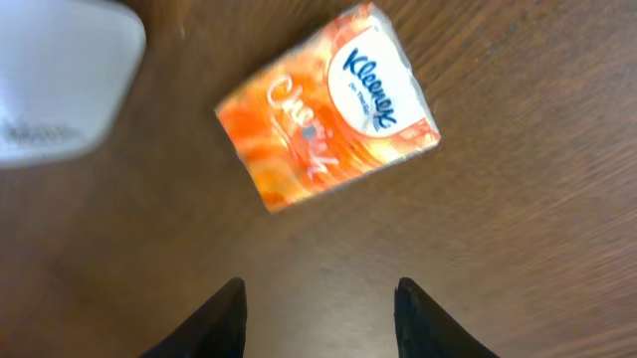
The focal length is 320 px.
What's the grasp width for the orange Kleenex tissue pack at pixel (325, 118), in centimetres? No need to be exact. 5
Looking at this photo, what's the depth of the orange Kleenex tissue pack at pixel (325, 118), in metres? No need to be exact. 0.12
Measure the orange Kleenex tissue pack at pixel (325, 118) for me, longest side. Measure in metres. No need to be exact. 0.08
